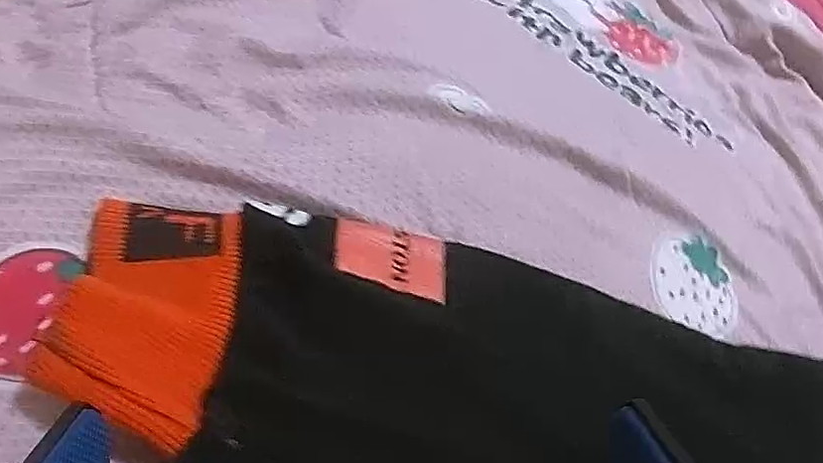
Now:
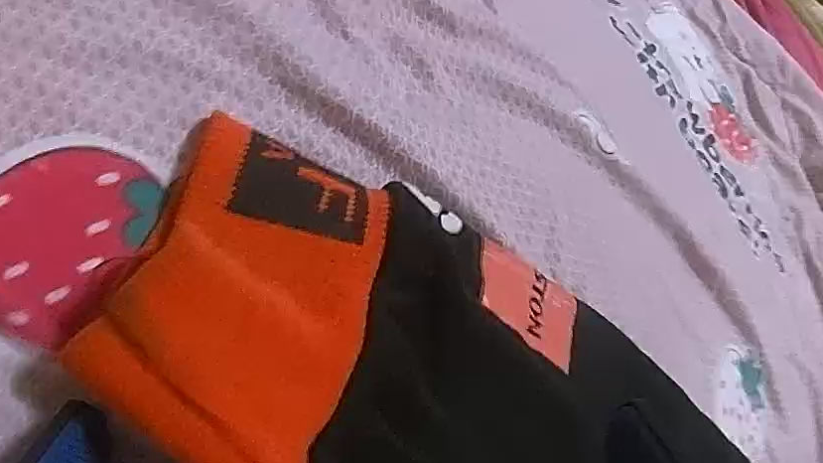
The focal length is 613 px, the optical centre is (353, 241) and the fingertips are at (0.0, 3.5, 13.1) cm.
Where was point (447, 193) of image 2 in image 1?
[299, 196]
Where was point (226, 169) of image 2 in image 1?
[116, 235]
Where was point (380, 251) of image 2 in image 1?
[237, 255]
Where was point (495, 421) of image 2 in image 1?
[367, 354]
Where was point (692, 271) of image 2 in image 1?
[598, 183]
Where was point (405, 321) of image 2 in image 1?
[267, 297]
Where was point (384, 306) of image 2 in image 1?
[248, 291]
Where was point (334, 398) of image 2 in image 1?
[213, 362]
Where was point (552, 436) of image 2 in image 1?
[432, 356]
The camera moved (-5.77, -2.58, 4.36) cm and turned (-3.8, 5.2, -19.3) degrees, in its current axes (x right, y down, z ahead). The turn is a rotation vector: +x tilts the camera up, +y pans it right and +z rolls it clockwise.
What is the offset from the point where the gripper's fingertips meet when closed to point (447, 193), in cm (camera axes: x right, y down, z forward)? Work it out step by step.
In image 1: (299, 196)
Lens distortion: small
With the camera's turn undone = (299, 196) rotated by (3.8, -5.2, 19.3) degrees = (268, 130)
Parallax in x = 268 - 447 = -179 px
Pixels from centre = 268 - 353 = -85 px
Depth = (focal length · move right - pixels from centre · move ahead) / parallax = (613 · (-5.77) - (-85) · 4.36) / (-179) = (-3537.01 - (-370.6)) / (-179) = -3166.41 / (-179) = 17.7 cm
Right of the camera = (x - centre x) · depth / focal length = (447 - 353) · 17.7 / 613 = 2.7 cm
Down from the camera = (y - centre y) · depth / focal length = (193 - 241) · 17.7 / 613 = -1.4 cm
From the fingertips = (right, down, depth) - fingertips = (2.7, -1.4, 17.7) - (0.0, 3.5, 13.1) = (2.7, -4.9, 4.6) cm
Between the fingers? no
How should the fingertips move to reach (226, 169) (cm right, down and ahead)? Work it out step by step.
In image 1: (116, 235)
Lens distortion: too large to triangulate
Depth by eye ≈ 13.6 cm
Right of the camera = (x - centre x) · depth / focal length = (226 - 353) · 13.6 / 613 = -2.8 cm
Down from the camera = (y - centre y) · depth / focal length = (169 - 241) · 13.6 / 613 = -1.6 cm
From the fingertips = (right, down, depth) - fingertips = (-2.8, -1.6, 13.6) - (0.0, 3.5, 13.1) = (-2.8, -5.1, 0.5) cm
Between the fingers? no
